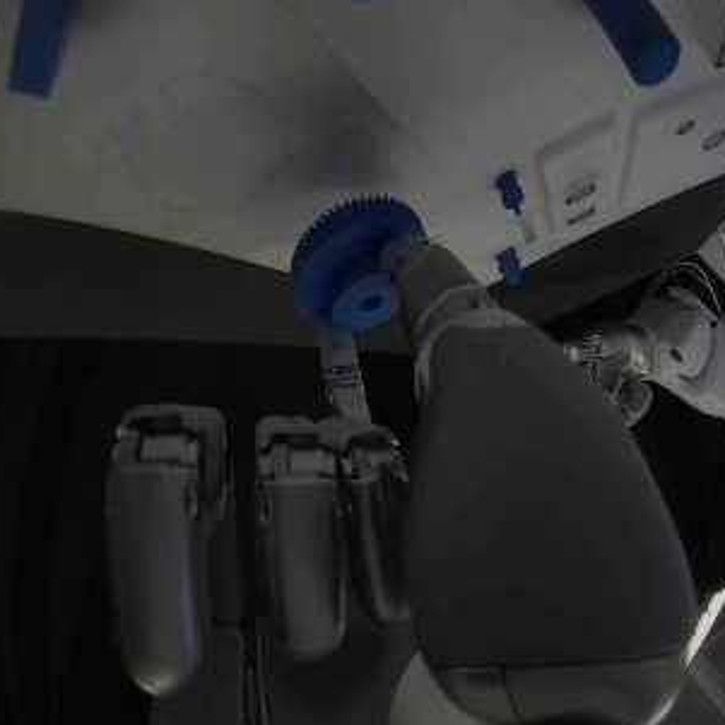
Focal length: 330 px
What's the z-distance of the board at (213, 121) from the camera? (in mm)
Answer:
105 mm
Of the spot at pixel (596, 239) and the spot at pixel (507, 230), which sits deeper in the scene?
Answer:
the spot at pixel (596, 239)
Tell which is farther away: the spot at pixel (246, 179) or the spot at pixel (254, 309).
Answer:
the spot at pixel (254, 309)
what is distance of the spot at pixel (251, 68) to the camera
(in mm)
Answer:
92 mm
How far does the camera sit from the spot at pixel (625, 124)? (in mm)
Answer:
133 mm
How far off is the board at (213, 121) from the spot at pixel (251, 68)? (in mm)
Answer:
23 mm
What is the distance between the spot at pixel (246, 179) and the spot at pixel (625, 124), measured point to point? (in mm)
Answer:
212 mm
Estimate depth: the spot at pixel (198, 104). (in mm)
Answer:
97 mm
